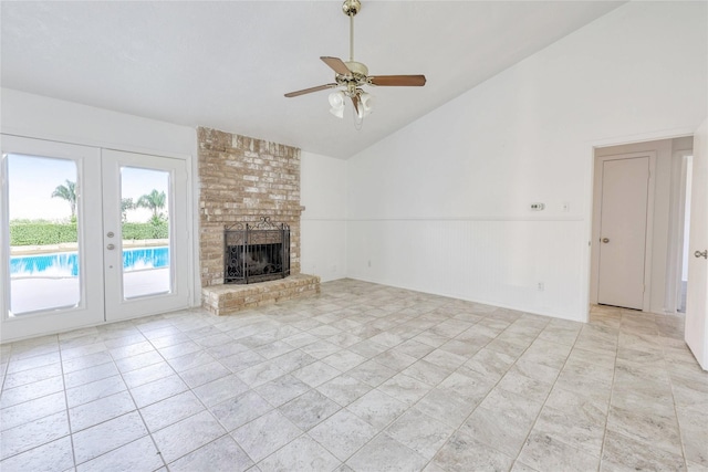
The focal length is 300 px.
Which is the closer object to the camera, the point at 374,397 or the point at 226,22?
the point at 374,397

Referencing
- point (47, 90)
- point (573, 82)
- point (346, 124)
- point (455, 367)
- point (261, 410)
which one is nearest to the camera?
point (261, 410)

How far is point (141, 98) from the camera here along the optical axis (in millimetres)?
3377

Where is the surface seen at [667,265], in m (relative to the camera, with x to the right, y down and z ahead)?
(4.18, 0.40, 4.05)

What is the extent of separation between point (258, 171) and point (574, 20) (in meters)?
4.52

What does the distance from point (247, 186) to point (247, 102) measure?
1331mm

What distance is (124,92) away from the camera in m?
3.22

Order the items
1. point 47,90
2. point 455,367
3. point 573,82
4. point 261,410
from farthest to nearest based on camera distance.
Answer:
point 573,82, point 47,90, point 455,367, point 261,410

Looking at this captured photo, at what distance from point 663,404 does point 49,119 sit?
5.90 m

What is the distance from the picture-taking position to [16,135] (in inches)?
119

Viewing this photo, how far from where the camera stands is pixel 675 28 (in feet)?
10.2

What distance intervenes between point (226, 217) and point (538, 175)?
4.38m

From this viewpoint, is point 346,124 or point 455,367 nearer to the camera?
point 455,367

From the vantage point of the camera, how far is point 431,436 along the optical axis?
5.75 ft

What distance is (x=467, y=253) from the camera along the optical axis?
470 cm

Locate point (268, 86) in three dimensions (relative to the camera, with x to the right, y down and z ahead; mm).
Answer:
(-1009, -1758, 3572)

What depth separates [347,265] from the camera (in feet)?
21.5

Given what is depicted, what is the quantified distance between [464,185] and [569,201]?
139cm

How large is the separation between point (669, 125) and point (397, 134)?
349 centimetres

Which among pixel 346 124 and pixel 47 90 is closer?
pixel 47 90

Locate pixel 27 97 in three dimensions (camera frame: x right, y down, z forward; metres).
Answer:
(-3.29, -1.39, 3.06)

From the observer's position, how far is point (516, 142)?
4.16 metres

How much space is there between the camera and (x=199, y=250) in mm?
4301
